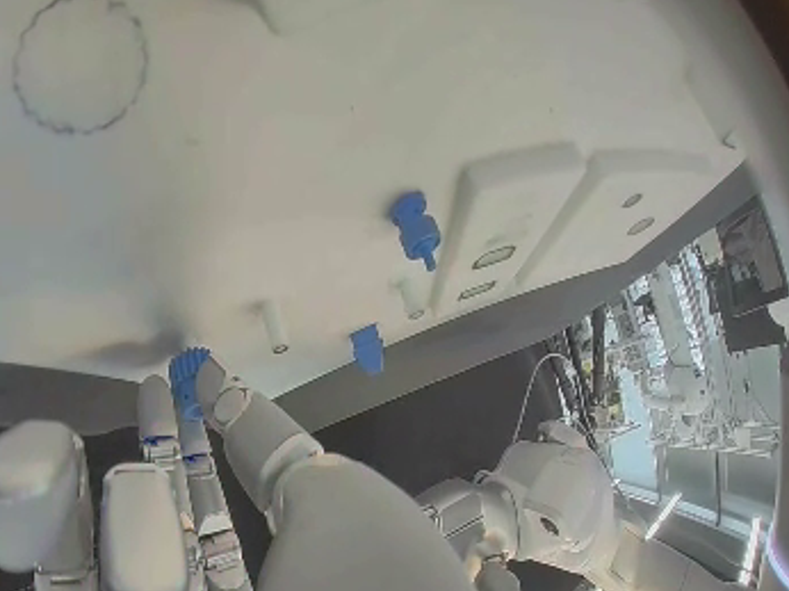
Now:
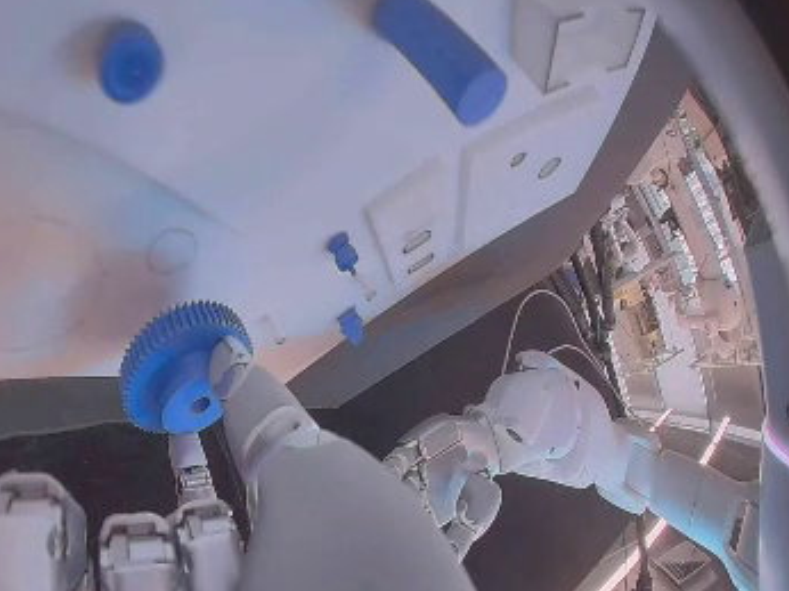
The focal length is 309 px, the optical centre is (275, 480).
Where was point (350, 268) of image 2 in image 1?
[425, 255]
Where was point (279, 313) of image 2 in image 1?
[288, 306]
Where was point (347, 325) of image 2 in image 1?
[363, 345]
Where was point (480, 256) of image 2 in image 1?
[522, 300]
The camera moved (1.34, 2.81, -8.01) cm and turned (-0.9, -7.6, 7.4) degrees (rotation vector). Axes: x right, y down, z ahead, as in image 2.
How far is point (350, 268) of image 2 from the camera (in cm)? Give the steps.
Same point in image 1: (425, 255)
Lens distortion: too large to triangulate
Estimated depth ≈ 16.6 cm
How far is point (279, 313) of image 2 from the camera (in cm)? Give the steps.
Same point in image 1: (288, 306)
Lens distortion: too large to triangulate
Estimated depth ≈ 22.2 cm
